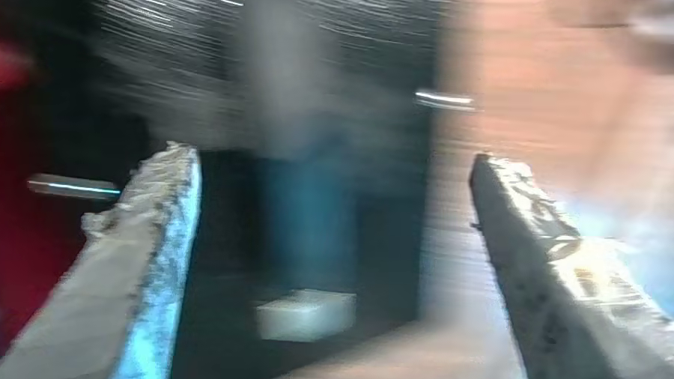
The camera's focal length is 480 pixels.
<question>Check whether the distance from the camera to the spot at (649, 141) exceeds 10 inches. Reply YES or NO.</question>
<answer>YES</answer>
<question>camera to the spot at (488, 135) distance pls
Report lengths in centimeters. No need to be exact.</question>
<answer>Maybe 43 centimeters.</answer>
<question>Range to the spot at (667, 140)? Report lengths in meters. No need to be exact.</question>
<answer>0.53 meters.</answer>
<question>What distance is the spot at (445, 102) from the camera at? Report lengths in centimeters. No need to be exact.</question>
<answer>I'd estimate 40 centimeters.</answer>
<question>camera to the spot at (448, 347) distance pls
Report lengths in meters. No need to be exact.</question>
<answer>I'd say 0.53 meters.</answer>
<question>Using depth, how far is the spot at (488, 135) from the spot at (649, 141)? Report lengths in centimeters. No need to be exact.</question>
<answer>21 centimeters or so.</answer>
